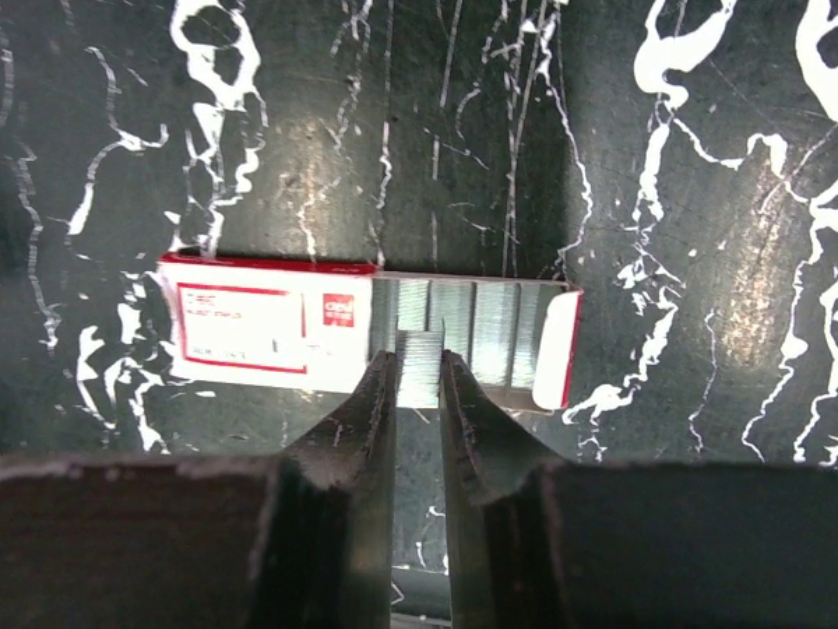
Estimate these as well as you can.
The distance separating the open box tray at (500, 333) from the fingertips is 30 mm.
